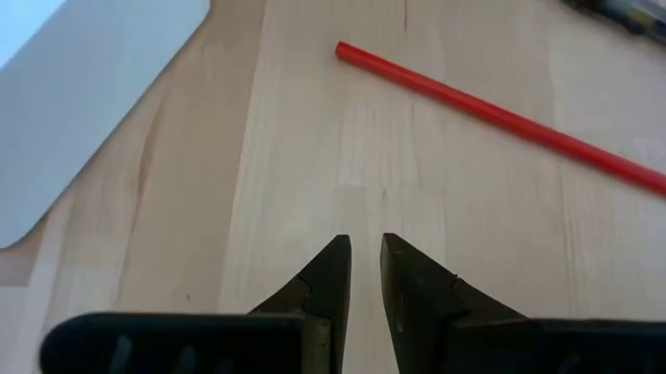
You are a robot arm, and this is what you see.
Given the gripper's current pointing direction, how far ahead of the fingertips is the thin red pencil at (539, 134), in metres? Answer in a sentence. In the gripper's forward direction, the gap from the tips to the thin red pencil at (539, 134) measures 0.047 m.
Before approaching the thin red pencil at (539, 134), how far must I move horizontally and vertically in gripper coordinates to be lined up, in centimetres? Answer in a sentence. Aligning the claw with the thin red pencil at (539, 134) in the gripper's frame takes 7.7 cm to the right and 2.9 cm up.
